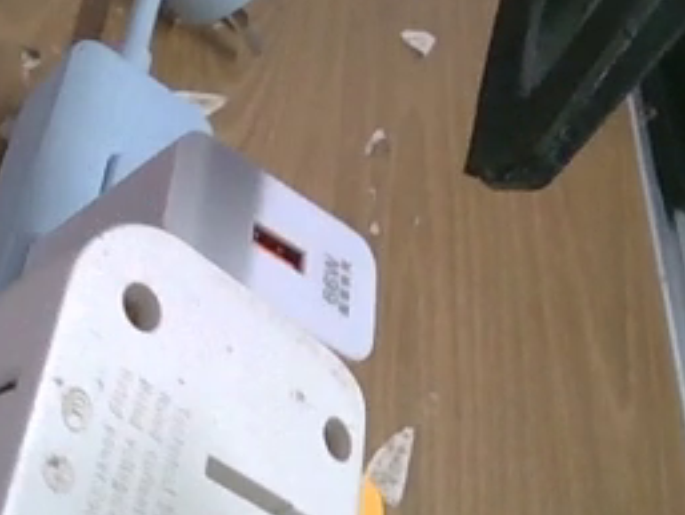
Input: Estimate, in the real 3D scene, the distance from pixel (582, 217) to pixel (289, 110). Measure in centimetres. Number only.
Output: 13.7
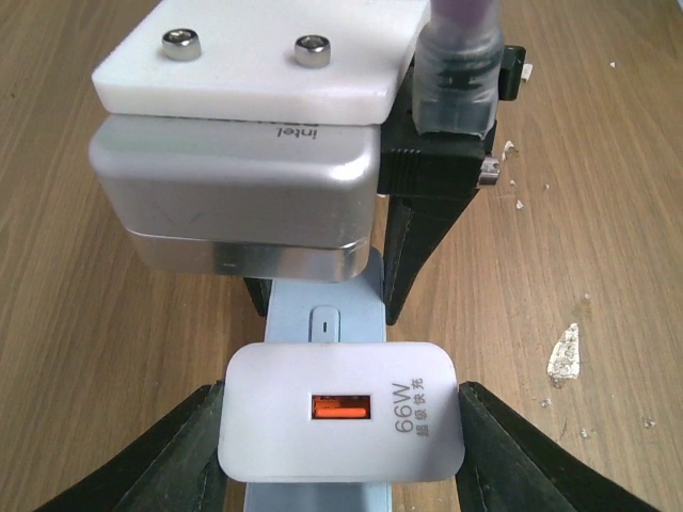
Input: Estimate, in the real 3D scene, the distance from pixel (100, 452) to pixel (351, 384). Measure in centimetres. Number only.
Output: 13.5
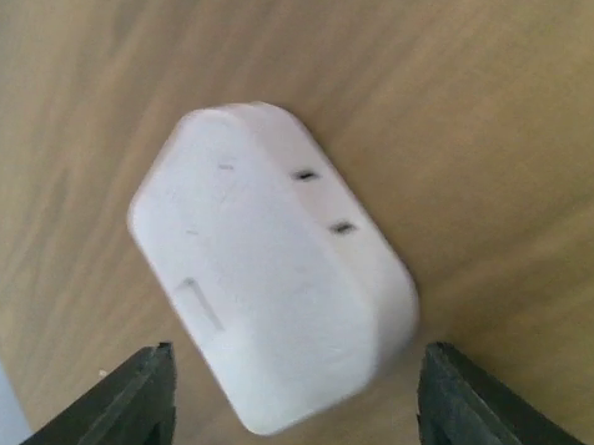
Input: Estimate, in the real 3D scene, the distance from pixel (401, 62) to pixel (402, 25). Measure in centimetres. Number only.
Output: 0.7
